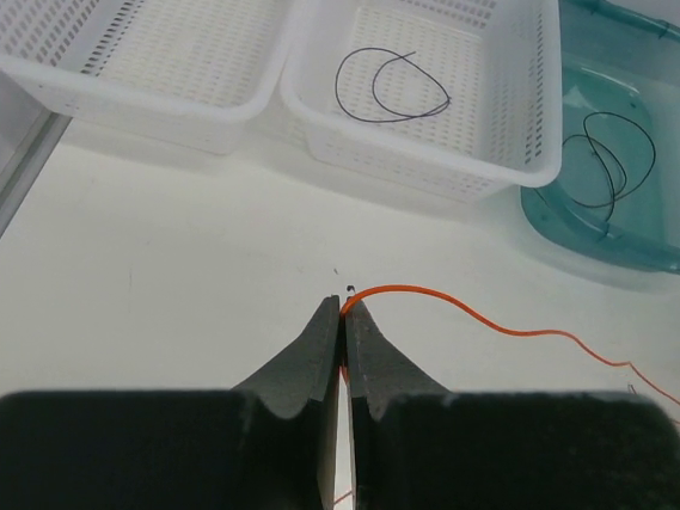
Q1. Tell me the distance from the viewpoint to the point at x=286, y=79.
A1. The point at x=286, y=79 appears at a camera distance of 40.5 cm.

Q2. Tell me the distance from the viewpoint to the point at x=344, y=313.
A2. The point at x=344, y=313 appears at a camera distance of 12.7 cm.

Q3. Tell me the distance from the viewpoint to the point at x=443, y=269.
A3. The point at x=443, y=269 appears at a camera distance of 47.2 cm.

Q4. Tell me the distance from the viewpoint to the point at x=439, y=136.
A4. The point at x=439, y=136 appears at a camera distance of 53.9 cm.

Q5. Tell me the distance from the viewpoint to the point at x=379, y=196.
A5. The point at x=379, y=196 appears at a camera distance of 49.5 cm.

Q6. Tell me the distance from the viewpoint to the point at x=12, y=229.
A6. The point at x=12, y=229 appears at a camera distance of 41.3 cm.

